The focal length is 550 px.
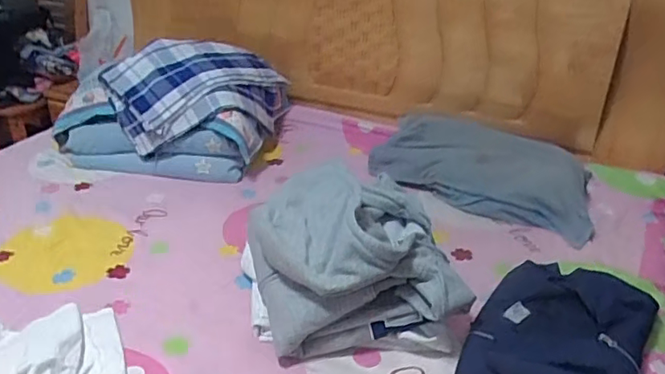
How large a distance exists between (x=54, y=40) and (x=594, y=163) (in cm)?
237.7

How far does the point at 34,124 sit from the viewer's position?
8.312 ft

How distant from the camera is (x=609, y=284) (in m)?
1.000

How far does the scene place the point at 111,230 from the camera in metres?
1.260

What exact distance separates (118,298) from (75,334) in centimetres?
15.0

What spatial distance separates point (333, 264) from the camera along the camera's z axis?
91.8cm

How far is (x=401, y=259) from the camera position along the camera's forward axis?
919 mm

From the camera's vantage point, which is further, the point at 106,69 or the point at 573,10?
the point at 106,69

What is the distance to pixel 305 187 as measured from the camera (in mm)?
1069

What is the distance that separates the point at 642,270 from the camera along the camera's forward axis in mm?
1329

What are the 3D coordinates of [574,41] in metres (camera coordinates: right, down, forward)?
(0.627, -0.378, 1.433)

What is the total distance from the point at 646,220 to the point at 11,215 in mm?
1586

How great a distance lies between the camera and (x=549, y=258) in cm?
129.2

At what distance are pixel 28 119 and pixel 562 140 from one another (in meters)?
2.249

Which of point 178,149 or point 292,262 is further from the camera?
point 178,149

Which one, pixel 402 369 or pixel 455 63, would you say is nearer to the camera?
pixel 402 369

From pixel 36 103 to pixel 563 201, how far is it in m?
2.181

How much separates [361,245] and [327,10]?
37.75 inches

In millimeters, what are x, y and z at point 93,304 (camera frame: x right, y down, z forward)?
(-454, 224, 1052)

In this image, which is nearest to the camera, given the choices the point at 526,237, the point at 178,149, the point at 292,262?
the point at 292,262

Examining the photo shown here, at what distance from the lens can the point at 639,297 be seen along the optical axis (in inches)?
38.77

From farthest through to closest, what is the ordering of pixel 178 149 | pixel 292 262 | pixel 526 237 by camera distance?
pixel 178 149 → pixel 526 237 → pixel 292 262

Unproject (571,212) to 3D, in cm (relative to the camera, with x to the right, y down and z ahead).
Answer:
(60.8, 6.4, 140.7)
